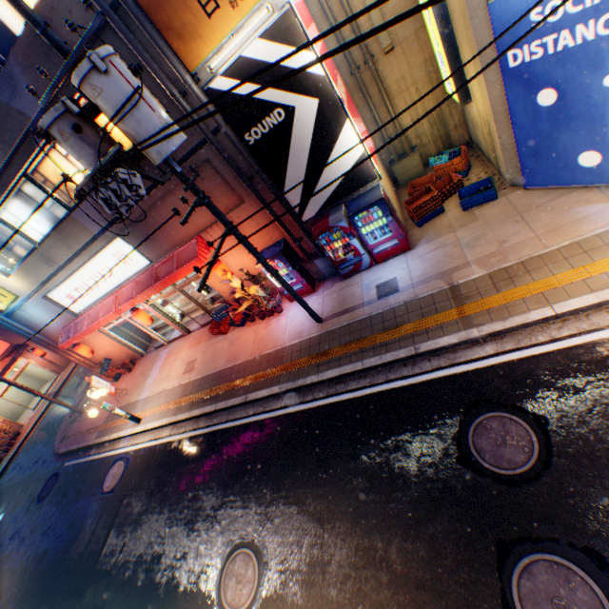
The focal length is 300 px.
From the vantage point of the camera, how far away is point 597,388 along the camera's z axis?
5043mm

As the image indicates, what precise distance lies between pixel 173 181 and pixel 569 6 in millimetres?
9586

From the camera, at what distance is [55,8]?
22.0ft

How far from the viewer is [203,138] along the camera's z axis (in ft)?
27.7

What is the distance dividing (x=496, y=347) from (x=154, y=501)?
10689 millimetres

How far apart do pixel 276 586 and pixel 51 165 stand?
13831 millimetres

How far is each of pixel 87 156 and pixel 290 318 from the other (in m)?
7.22

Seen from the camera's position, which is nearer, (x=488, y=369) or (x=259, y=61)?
(x=488, y=369)

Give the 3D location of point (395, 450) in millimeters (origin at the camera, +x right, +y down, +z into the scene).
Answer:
(1880, 3022, 6301)

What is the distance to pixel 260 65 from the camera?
700cm

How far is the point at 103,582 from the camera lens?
8734 millimetres

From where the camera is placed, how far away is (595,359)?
17.4 ft

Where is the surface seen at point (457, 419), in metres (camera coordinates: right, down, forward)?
(3.00, 2.25, 5.99)

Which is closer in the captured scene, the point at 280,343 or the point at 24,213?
the point at 280,343

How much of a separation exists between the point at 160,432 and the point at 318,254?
29.8 feet

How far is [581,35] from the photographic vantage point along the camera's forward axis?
5301mm

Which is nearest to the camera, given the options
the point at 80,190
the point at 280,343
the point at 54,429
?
the point at 80,190

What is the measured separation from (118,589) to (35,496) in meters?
10.3

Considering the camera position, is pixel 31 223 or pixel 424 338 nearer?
pixel 424 338

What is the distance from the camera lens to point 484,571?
14.8 feet

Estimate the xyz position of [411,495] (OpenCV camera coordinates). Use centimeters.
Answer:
(198, 354, 564)

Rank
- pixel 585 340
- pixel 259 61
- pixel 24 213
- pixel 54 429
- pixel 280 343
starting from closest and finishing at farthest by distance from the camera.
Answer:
pixel 585 340
pixel 259 61
pixel 280 343
pixel 24 213
pixel 54 429

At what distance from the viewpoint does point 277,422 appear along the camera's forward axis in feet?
28.3
